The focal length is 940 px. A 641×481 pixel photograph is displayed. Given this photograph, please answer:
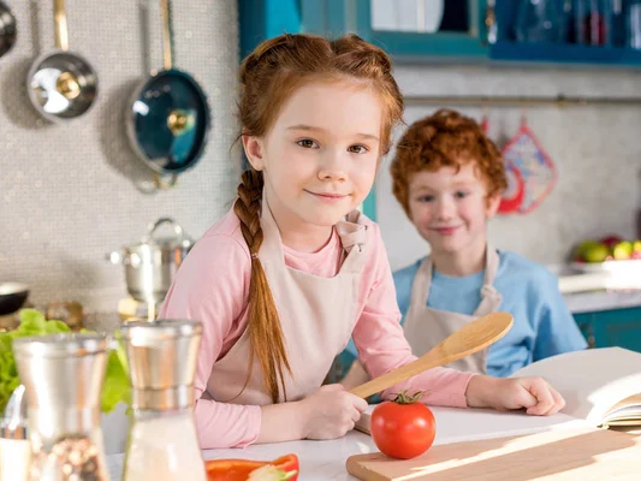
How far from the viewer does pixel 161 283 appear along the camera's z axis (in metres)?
2.34

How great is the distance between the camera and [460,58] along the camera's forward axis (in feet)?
9.44

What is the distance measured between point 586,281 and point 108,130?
159 centimetres

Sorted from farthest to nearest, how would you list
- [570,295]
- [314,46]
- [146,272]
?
[570,295] → [146,272] → [314,46]

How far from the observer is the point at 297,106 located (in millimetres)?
1211

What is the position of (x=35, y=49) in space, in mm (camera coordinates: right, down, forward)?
(-772, -516, 2541)

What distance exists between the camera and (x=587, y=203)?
3628 millimetres

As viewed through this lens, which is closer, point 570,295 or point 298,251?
point 298,251

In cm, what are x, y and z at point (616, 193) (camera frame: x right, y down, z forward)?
(118, -19, 372)

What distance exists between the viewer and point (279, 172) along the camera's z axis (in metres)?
1.22

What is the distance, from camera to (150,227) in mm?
2470

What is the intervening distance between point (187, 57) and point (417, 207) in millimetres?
990

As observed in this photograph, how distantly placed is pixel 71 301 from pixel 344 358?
0.78 metres

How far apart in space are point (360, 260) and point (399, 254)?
179 cm

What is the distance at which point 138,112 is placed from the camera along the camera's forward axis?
262 cm

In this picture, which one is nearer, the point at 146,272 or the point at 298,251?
the point at 298,251

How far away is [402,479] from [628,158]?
10.1ft

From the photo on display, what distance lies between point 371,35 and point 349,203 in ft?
4.77

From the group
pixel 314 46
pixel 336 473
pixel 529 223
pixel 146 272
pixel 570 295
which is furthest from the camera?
pixel 529 223

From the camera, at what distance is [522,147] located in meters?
3.40

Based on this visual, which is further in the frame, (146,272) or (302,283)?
(146,272)

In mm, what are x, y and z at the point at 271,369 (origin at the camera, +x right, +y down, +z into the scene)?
(-66, 173, 1254)

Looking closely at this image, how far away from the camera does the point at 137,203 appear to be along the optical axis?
2683 mm
